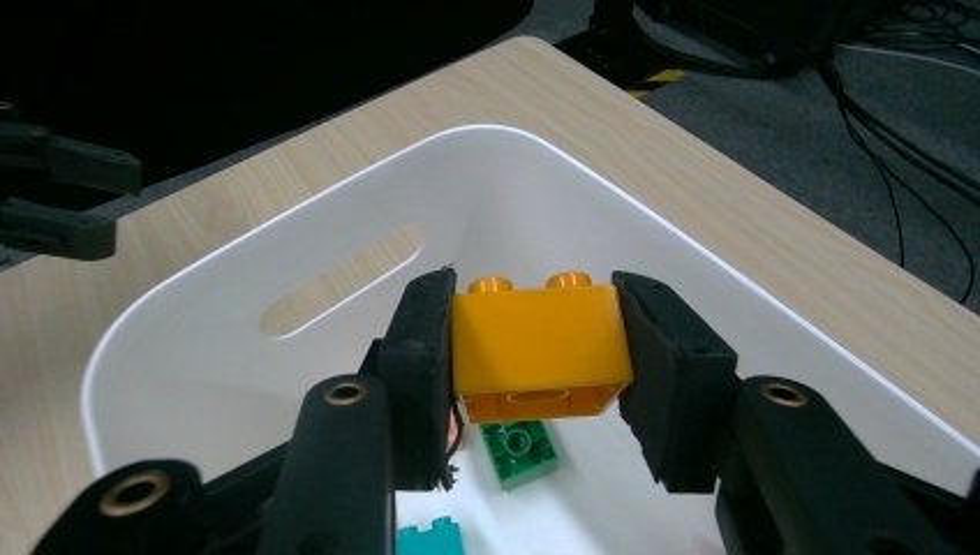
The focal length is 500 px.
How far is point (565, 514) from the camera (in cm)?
25.4
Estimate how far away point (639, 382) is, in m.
0.086
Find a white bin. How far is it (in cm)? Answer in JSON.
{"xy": [287, 262], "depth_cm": 19.8}
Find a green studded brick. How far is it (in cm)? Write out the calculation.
Location: (523, 445)
Endpoints: (490, 459), (549, 438)
Size in the image = sqrt((549 - 490)^2 + (459 - 438)^2) = 63 px
True size ≈ 3.1 cm
Distance from the camera = focal length * true size / size in the image = 500 * 3.1 / 63 = 24.6 cm
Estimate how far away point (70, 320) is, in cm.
34.5
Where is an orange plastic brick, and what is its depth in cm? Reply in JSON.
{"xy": [537, 350], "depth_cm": 9.0}
